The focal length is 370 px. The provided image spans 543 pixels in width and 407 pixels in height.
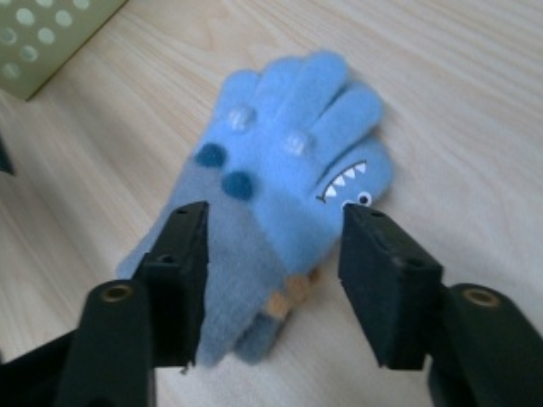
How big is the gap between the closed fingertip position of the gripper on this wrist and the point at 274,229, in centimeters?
3.9

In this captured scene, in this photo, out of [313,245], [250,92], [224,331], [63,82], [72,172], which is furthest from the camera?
[63,82]

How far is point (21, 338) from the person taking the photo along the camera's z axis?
179 millimetres

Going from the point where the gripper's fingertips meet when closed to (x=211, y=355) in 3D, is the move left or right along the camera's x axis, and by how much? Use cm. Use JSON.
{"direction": "left", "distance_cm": 1.8}

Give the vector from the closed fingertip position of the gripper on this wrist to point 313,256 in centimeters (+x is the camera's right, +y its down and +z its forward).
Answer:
(1.7, 1.5, 3.5)

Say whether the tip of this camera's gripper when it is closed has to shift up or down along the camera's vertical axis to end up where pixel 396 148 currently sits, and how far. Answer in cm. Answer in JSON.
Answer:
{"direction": "up", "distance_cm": 3.0}

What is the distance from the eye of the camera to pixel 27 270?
19.1cm

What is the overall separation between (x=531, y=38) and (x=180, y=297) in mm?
181

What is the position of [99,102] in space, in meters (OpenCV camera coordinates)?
(-0.105, -0.061, 0.215)

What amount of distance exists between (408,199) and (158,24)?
17.9 cm

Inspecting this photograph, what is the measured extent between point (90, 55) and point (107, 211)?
11.2cm

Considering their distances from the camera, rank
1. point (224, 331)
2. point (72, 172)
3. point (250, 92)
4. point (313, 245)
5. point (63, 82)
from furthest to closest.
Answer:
point (63, 82) > point (72, 172) > point (250, 92) > point (313, 245) > point (224, 331)

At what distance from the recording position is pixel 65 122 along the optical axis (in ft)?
0.712

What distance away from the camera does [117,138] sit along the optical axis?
0.667 ft

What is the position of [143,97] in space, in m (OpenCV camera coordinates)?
(-0.074, -0.062, 0.208)

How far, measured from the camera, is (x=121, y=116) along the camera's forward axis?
208 mm

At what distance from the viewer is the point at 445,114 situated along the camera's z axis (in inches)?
6.44

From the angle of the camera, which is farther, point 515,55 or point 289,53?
point 289,53

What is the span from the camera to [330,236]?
0.494 ft

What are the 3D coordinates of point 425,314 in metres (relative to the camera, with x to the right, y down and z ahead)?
(0.026, 0.019, 0.067)

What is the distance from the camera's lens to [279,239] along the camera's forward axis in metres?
0.150

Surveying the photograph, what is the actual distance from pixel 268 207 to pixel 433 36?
0.365 feet

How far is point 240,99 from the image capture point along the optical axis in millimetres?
176

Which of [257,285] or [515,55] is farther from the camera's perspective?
[515,55]

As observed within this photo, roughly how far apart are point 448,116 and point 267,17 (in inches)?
4.29

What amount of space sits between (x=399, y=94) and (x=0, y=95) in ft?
0.841
